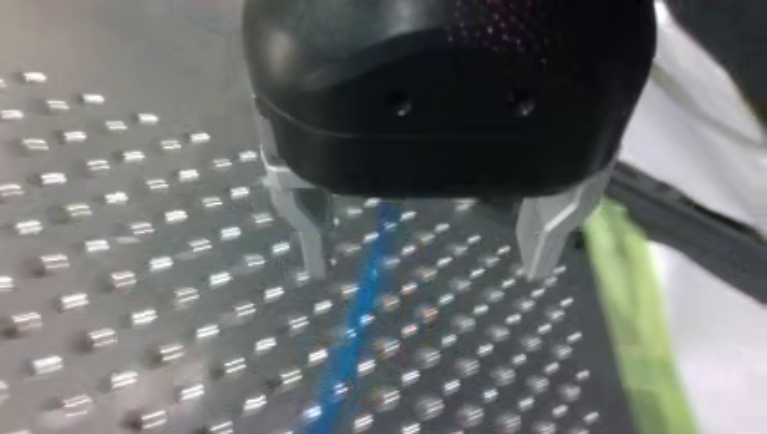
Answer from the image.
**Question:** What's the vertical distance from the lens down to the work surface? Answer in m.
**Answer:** ~0.172 meters

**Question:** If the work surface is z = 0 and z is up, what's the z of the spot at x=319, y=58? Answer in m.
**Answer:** ~0.123 meters

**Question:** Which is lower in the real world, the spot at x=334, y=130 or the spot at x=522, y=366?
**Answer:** the spot at x=522, y=366

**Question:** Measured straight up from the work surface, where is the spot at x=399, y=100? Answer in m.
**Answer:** ~0.125 meters

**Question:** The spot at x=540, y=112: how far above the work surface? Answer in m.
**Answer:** ~0.134 meters

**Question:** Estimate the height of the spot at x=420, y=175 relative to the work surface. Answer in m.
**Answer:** ~0.112 meters

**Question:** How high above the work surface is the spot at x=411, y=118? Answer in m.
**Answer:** ~0.123 meters

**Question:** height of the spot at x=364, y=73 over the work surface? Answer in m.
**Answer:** ~0.126 meters

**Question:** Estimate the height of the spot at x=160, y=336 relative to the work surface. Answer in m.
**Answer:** ~0.000 meters

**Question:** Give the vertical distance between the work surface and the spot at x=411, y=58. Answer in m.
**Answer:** ~0.132 meters

